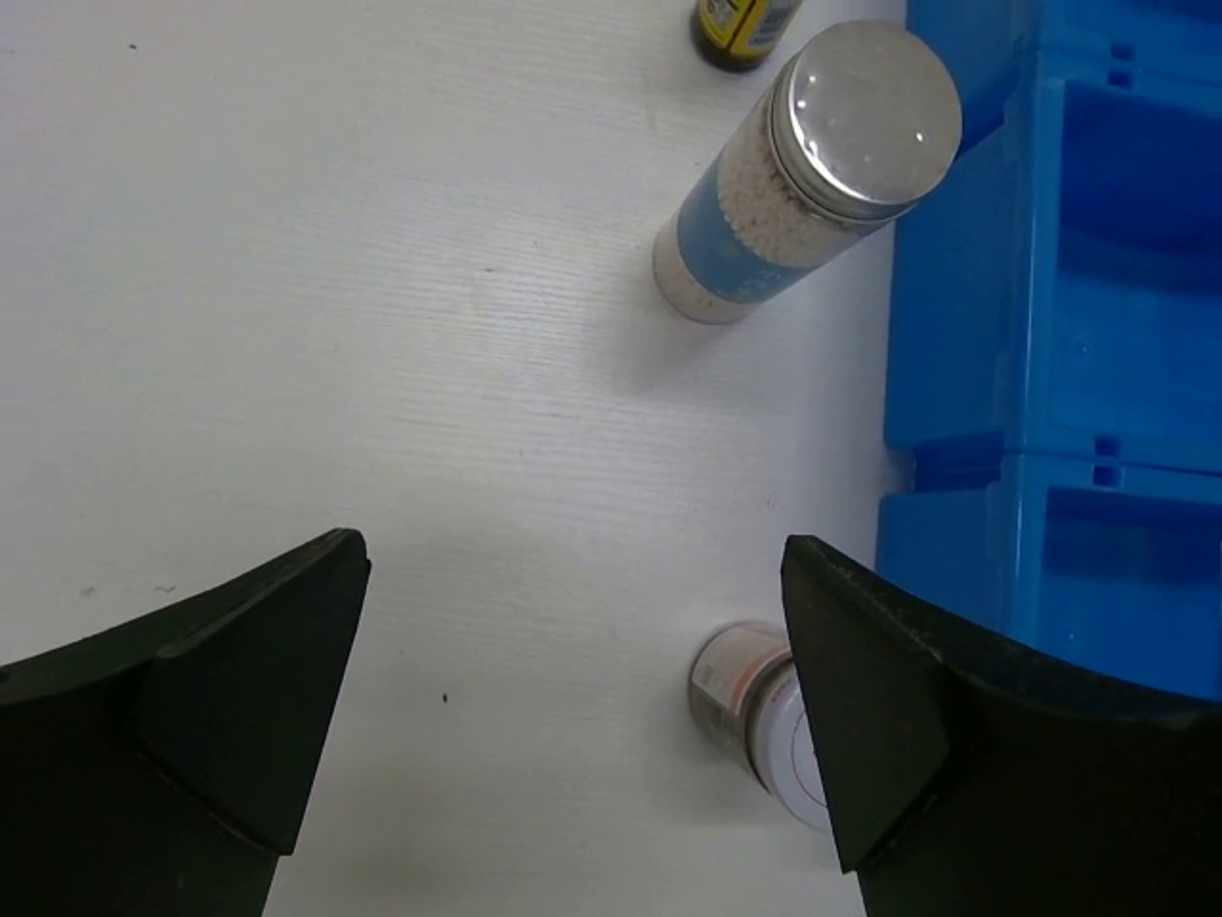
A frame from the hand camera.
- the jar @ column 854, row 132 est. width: 5.3cm.
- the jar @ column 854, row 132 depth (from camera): 21.7cm.
